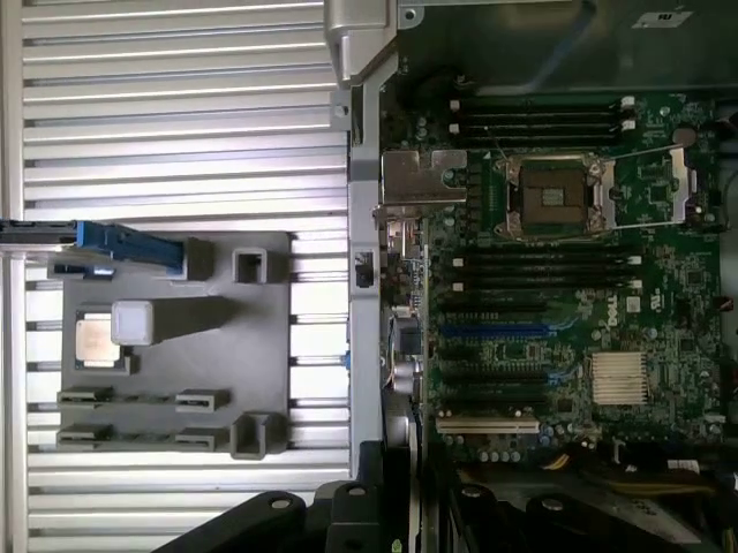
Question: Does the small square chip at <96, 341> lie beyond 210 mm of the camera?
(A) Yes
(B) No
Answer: A

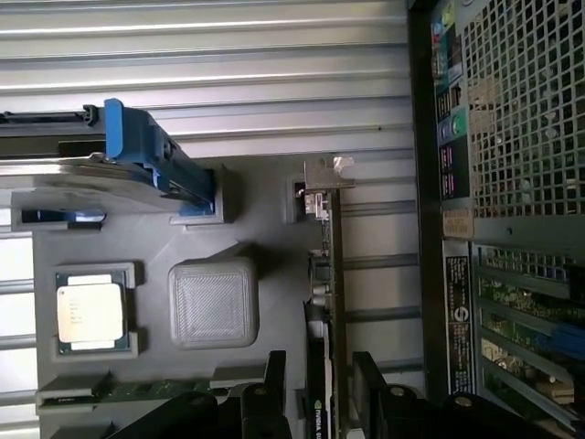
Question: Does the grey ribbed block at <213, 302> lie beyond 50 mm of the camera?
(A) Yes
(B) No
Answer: A

